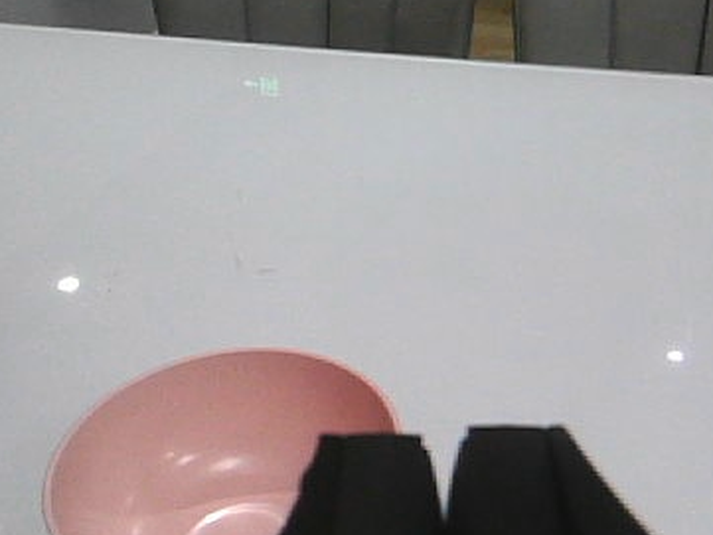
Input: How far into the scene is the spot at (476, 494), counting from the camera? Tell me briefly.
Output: From where the picture was taken, the spot at (476, 494) is about 10.4 cm away.
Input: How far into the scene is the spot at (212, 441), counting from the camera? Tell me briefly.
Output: From where the picture was taken, the spot at (212, 441) is about 42.6 cm away.
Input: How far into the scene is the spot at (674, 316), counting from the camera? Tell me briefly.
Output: From where the picture was taken, the spot at (674, 316) is about 54.0 cm away.
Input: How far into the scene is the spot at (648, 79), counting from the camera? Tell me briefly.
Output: From where the picture was taken, the spot at (648, 79) is about 84.8 cm away.
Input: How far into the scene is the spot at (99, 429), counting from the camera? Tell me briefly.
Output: From where the picture was taken, the spot at (99, 429) is about 40.1 cm away.
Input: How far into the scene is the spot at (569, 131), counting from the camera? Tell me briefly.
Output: From where the picture was taken, the spot at (569, 131) is about 76.3 cm away.
